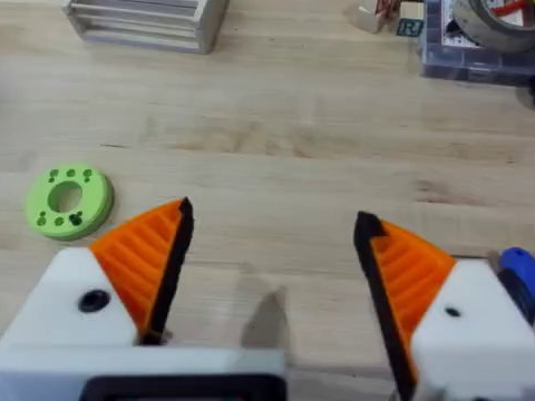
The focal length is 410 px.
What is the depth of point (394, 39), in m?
0.535
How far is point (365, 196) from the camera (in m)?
0.446
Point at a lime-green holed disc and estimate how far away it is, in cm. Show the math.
Location: (62, 224)
Edge pixels: (51, 237), (88, 164)
Size in pixels = sqrt((88 - 51)^2 + (237 - 164)^2) = 82 px
Actual size ≈ 8.7 cm
Distance = focal length * actual size / size in pixels = 410 * 8.7 / 82 = 43.5 cm
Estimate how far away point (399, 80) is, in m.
0.507
